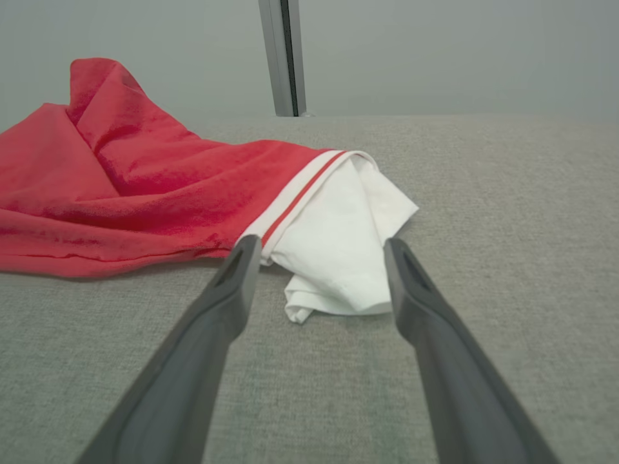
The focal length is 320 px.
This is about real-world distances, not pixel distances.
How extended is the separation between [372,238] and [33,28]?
0.814m

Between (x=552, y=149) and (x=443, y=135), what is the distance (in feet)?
0.308

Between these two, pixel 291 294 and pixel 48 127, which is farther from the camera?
pixel 48 127

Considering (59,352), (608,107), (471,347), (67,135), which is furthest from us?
(608,107)

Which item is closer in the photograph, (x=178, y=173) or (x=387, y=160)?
(x=178, y=173)

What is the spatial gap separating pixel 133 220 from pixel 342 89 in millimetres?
543

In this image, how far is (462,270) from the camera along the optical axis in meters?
0.166

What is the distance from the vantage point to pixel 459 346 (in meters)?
0.067

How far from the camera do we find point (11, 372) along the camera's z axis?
0.144 meters

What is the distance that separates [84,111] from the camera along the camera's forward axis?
0.265 meters

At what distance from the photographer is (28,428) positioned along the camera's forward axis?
128mm

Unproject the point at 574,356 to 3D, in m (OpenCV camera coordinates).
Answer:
(0.117, 0.055, 0.129)

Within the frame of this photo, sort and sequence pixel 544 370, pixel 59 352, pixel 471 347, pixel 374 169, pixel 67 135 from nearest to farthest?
pixel 471 347
pixel 544 370
pixel 59 352
pixel 374 169
pixel 67 135

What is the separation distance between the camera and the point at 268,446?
118mm

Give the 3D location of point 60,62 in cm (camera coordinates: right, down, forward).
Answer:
(-50.2, -34.1, 63.1)

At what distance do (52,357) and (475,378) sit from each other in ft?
0.585

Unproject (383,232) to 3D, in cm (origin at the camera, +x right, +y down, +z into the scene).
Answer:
(4.0, 0.0, 17.1)

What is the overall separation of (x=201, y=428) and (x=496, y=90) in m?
0.698

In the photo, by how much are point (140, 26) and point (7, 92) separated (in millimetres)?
383

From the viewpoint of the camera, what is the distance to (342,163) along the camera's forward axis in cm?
18.4

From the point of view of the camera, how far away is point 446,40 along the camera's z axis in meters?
0.529

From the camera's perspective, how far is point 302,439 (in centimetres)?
11.8

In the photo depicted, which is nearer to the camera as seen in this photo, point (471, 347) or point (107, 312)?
point (471, 347)
